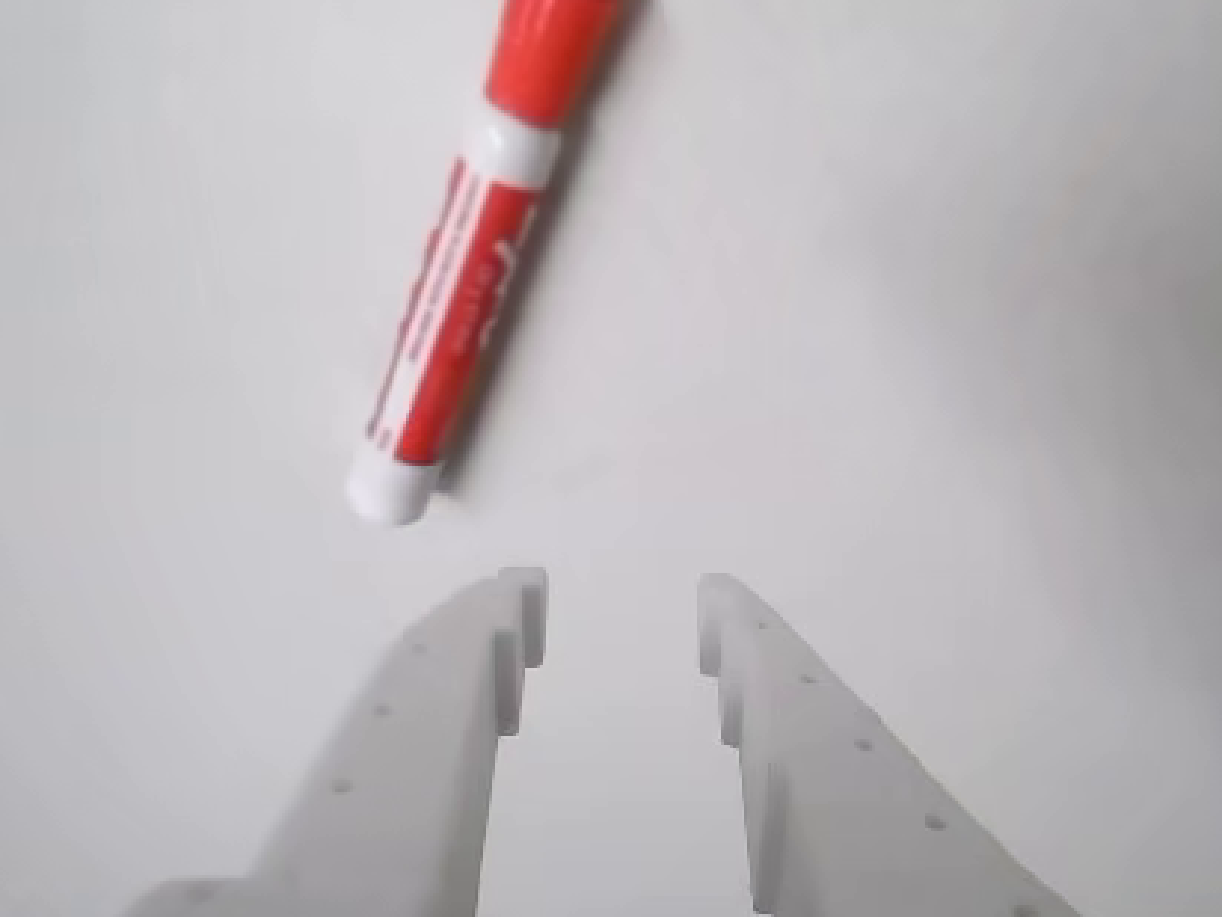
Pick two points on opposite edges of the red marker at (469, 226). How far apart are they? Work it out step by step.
Real size ≈ 1.6 cm
Endpoints: (439, 217), (521, 243)
Size in the image = √((521 - 439)² + (243 - 217)²) = 86 px
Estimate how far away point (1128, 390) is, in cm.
19.6
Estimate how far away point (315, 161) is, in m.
0.210
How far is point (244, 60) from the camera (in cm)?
20.1
